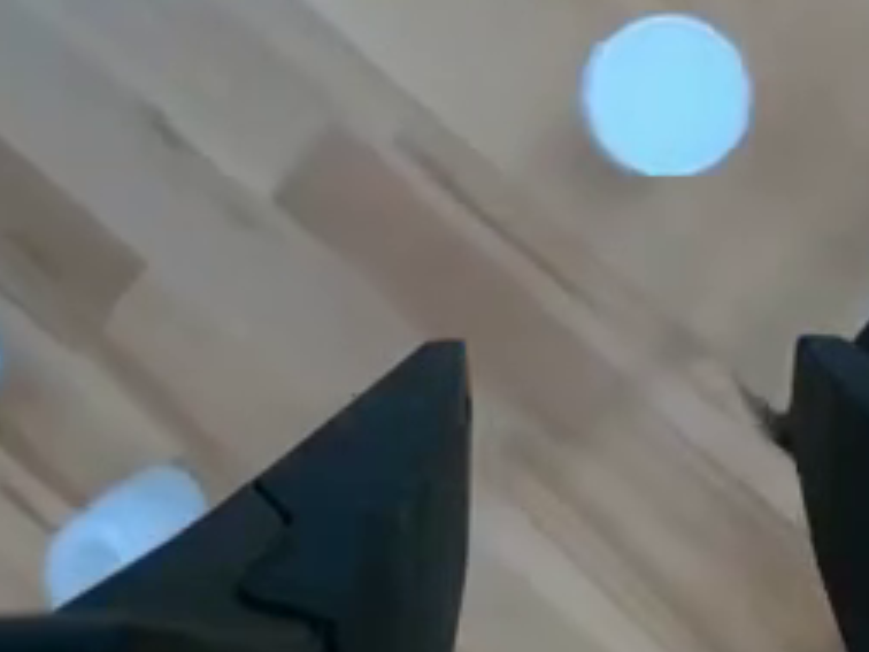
the white cap @ <663, 74> grip opening	3 cm.
distance camera to the white cap @ <663, 74>	18 cm.
